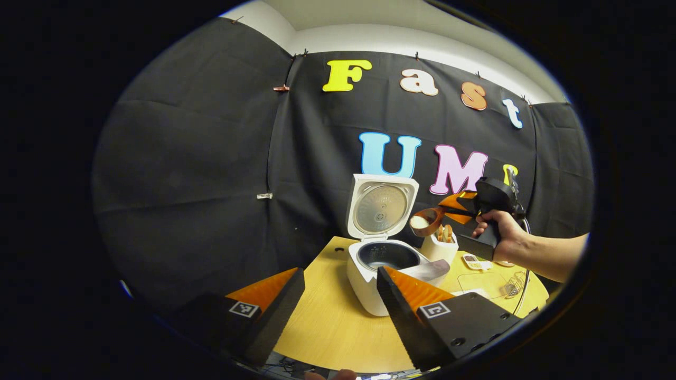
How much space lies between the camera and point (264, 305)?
7.3cm

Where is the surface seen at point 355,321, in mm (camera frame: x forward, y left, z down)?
(331, -40, 388)

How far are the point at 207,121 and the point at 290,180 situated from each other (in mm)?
595

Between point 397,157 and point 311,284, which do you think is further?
point 397,157

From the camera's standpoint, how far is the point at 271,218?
96.3 cm

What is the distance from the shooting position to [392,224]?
1.967 feet

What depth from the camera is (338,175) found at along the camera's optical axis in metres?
0.898

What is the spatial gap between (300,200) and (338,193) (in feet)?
0.769

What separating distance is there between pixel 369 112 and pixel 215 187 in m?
0.878

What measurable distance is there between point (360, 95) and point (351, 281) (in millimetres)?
1010

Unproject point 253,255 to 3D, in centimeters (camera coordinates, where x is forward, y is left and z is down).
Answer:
(83.8, 50.8, 40.7)

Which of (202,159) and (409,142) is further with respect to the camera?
(409,142)

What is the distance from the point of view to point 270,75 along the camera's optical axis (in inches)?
27.01

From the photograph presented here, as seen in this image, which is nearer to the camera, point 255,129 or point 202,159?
point 202,159

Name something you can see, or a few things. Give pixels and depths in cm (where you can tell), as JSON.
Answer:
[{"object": "open rice cooker", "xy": [381, 260], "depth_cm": 58.1}, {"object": "loaded wooden spoon", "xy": [426, 221]}]

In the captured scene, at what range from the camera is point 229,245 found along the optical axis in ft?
2.215

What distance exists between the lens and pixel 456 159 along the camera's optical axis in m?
0.759

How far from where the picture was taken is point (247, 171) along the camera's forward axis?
2.477 ft
